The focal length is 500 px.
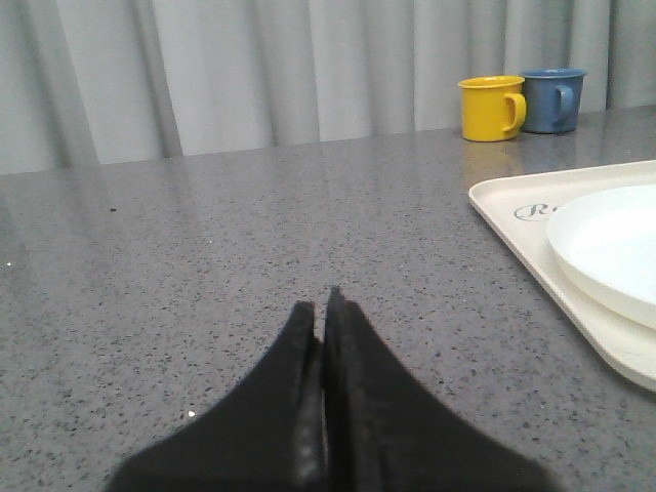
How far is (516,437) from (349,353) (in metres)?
0.14

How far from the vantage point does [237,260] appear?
1.242 feet

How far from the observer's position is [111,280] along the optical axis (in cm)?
37.4

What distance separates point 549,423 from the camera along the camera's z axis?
0.20 metres

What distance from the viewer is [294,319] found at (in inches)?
4.39

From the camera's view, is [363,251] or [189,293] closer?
[189,293]

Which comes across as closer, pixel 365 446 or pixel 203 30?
pixel 365 446

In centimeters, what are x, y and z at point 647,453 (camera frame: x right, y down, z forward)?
(11.7, 8.5, 18.5)

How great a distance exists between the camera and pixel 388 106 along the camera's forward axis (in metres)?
0.71

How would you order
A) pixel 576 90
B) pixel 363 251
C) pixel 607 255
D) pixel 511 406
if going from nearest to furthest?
pixel 511 406, pixel 607 255, pixel 363 251, pixel 576 90

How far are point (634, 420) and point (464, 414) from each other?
0.07 metres

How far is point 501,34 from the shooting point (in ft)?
2.23

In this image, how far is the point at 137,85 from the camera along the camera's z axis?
2.252ft

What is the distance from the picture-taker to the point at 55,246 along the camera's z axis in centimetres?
45.2

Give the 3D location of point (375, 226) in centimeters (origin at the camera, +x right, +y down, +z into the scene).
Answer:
(3.8, 0.2, 41.1)

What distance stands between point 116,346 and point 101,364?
0.62 inches

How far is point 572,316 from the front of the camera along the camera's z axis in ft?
0.83

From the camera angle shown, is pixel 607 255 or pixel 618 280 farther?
pixel 607 255

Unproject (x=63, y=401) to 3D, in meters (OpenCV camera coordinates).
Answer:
(-0.132, 0.088, 0.251)

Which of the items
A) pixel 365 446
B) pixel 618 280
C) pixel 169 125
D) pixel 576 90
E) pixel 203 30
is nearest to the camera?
pixel 365 446

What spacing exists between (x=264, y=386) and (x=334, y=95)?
647 mm

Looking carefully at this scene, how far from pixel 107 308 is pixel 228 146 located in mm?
418

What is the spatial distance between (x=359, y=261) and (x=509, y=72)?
465 mm
